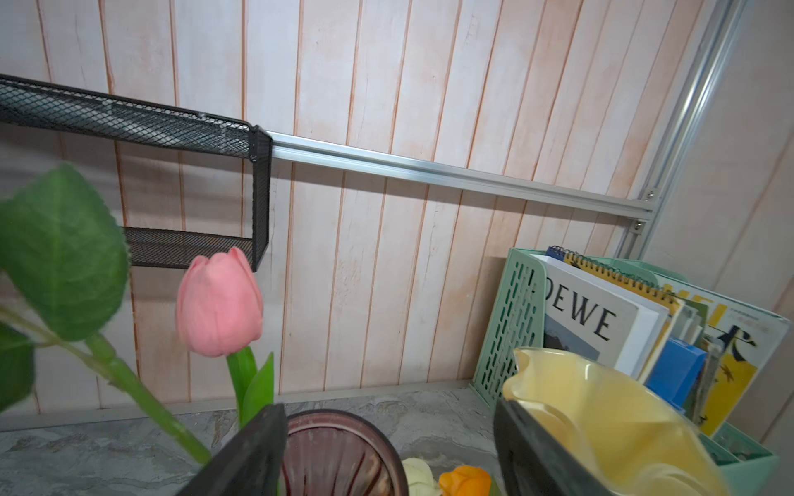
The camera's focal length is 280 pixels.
the wavy pale yellow vase along-axis offset from fingertips: 9 cm
the wavy pale yellow vase sideways correction: 21 cm right
